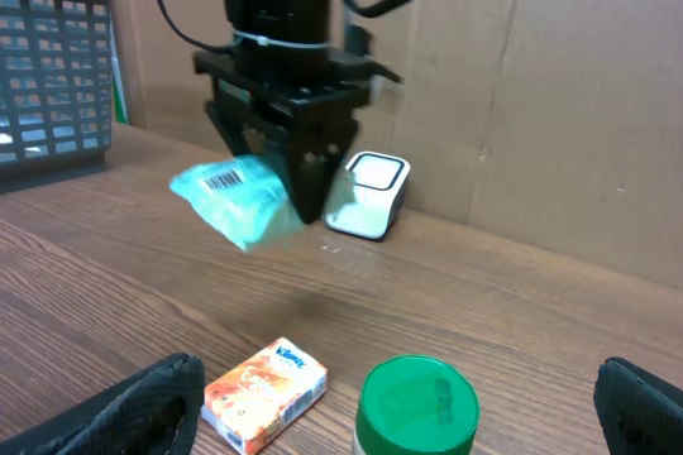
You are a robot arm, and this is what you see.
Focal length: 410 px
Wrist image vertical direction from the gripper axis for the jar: down
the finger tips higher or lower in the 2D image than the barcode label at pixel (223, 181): lower
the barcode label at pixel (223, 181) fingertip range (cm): 18.5
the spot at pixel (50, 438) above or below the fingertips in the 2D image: below
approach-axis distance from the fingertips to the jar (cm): 8.3
